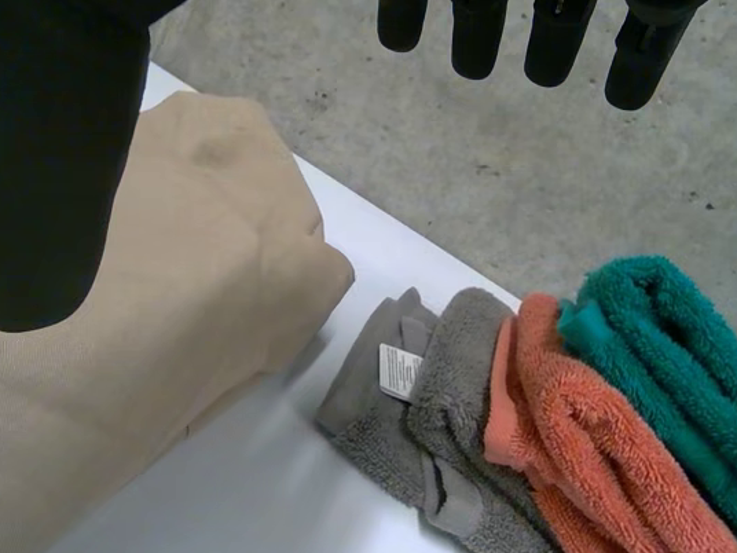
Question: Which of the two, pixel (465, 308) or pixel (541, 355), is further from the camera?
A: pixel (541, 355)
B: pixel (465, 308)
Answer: B

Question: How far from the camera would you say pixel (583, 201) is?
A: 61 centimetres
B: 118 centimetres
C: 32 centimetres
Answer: A

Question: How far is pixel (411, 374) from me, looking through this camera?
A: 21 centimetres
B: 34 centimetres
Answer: B

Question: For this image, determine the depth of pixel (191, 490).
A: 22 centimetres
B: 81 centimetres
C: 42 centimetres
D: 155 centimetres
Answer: A

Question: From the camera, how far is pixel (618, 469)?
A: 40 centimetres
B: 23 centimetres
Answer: B

